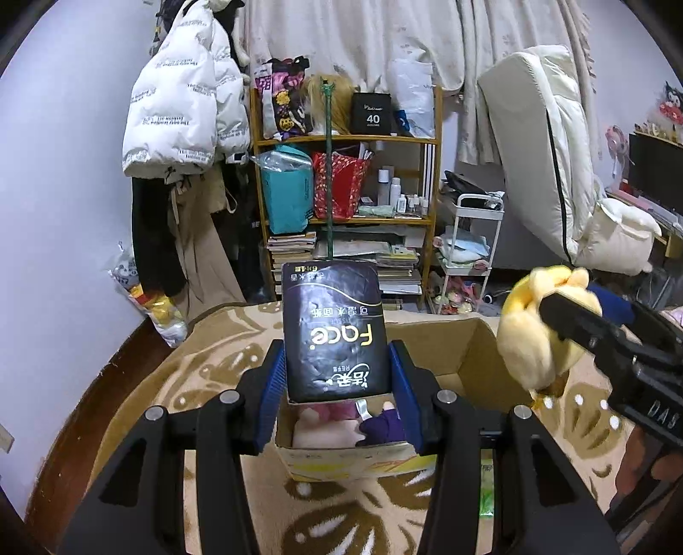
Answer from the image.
How far apart, point to point, are pixel (x=480, y=247) and pixel (x=445, y=205)?
a. 4.7 inches
b. 8.8 inches
b.
which one closer to camera, pixel (x=432, y=200) or pixel (x=513, y=106)?
a. pixel (x=432, y=200)
b. pixel (x=513, y=106)
b.
Along the viewing direction, how far away is pixel (x=480, y=247)?
a. 12.0 inches
b. 6.8 inches
c. 21.0 inches
d. 36.9 inches
d.
I'm trying to figure out if pixel (x=509, y=85) or pixel (x=158, y=354) is closer to the camera. Which?
a. pixel (x=509, y=85)
b. pixel (x=158, y=354)
a.
Between pixel (x=513, y=106) and pixel (x=432, y=200), how far is it?
a. 20.1 inches
b. 40.7 inches
a.
